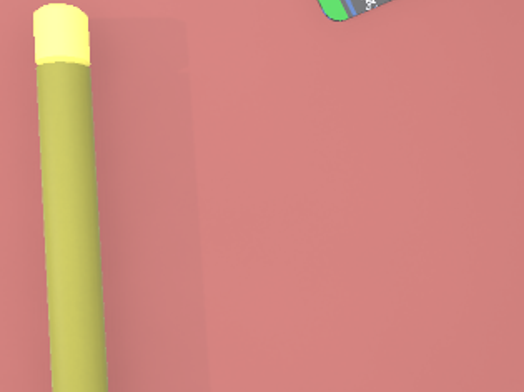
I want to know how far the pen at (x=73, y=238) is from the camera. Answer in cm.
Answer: 11.2 cm
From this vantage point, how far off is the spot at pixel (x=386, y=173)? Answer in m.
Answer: 0.128 m
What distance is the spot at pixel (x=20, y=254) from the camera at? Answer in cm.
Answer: 11.9 cm
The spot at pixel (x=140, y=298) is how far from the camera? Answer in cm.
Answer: 12.1 cm
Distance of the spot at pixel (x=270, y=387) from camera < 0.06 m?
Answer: no
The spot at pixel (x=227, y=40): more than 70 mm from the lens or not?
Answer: yes
